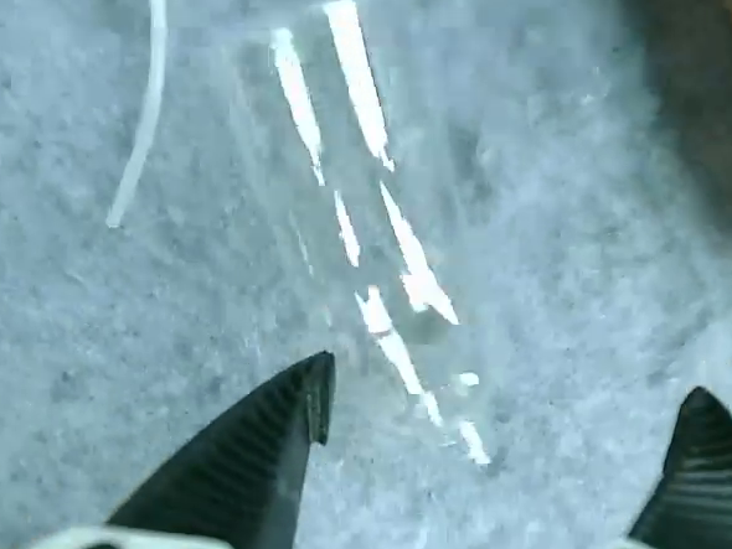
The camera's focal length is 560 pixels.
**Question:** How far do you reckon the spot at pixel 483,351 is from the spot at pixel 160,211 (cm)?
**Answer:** 8.9 centimeters

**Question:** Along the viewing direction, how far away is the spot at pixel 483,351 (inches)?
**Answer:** 5.8 inches

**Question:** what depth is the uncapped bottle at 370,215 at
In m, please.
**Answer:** 0.136 meters

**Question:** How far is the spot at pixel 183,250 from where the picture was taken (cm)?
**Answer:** 14.0 centimeters

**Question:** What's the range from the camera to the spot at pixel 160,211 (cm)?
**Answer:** 13.6 centimeters

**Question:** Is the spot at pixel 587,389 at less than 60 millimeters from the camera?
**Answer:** Nope

